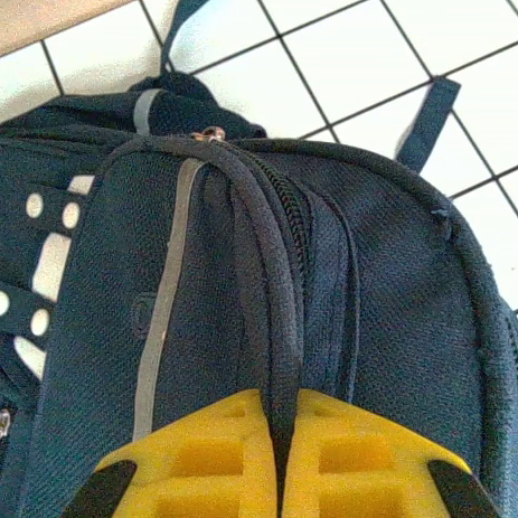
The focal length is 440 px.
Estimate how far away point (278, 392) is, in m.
0.081
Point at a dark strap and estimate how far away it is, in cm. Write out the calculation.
Position in the image: (416, 148)
Edge pixels: (416, 117), (441, 129)
Apparent size = √((441 - 416)² + (129 - 117)²) = 28 px
Physical size ≈ 2.3 cm
Depth = focal length · physical size / apparent size = 440 · 2.3 / 28 = 36.1 cm
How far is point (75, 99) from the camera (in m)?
0.337
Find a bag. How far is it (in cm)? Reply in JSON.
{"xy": [270, 278], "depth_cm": 9.0}
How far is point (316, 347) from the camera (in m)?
0.111
